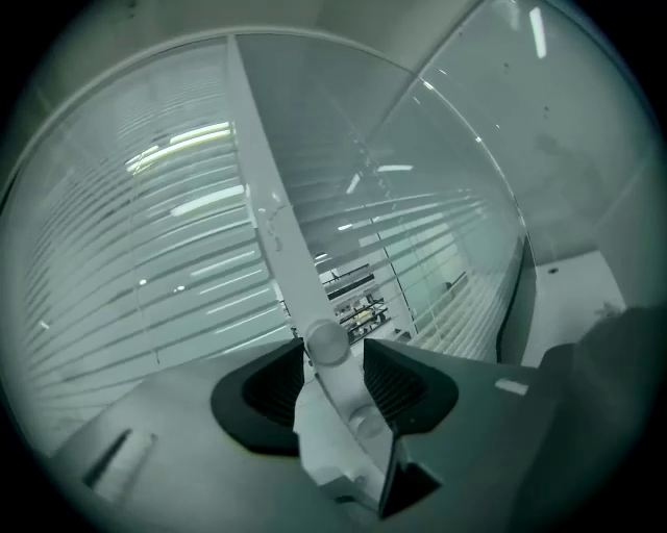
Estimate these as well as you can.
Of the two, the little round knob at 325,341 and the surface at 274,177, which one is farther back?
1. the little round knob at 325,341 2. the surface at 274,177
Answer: 2
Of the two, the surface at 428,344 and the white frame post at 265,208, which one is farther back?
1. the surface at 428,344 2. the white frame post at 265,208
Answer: 1
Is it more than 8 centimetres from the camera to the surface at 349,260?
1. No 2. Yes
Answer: 2
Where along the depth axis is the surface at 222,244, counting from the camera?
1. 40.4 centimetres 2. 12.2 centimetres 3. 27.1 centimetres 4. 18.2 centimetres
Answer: 2
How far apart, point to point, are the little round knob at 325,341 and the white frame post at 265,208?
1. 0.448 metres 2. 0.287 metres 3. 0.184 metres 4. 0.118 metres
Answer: 4
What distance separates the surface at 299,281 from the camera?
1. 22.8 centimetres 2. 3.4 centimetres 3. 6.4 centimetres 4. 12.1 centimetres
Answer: 4
